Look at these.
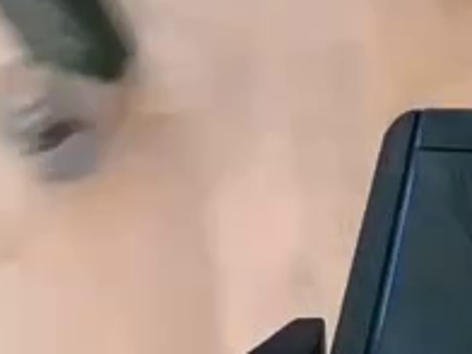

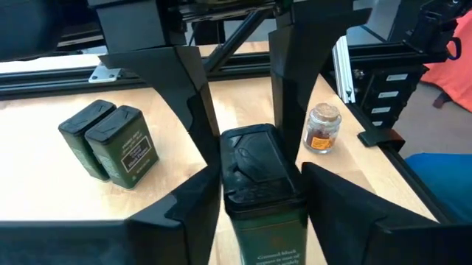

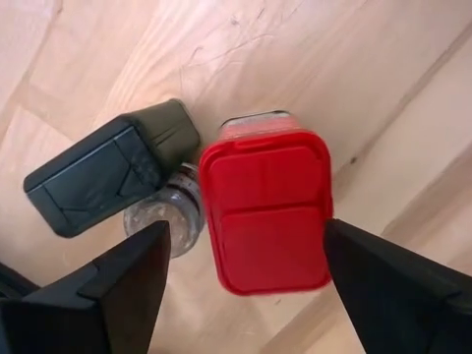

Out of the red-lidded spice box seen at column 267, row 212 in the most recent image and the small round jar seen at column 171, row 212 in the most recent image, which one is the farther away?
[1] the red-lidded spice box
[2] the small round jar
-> [2]
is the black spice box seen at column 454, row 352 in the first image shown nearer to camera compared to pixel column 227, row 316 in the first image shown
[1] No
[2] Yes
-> [2]
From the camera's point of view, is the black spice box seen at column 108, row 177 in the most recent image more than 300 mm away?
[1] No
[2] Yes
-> [1]
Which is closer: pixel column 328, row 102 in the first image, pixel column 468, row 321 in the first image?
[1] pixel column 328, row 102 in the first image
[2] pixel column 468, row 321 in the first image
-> [2]
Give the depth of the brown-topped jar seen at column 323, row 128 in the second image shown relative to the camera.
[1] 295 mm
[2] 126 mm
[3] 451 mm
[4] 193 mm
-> [1]
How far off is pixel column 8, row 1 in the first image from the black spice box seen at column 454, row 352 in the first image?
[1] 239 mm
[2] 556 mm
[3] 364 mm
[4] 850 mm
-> [3]
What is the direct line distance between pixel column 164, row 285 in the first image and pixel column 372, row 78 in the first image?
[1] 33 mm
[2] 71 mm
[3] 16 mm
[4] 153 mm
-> [4]
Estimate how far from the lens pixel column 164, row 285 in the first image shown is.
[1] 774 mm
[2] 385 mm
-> [2]
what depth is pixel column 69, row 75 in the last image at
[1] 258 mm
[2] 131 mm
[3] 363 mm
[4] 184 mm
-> [4]
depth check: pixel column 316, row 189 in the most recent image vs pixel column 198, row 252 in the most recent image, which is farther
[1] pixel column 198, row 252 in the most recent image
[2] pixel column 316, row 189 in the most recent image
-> [1]
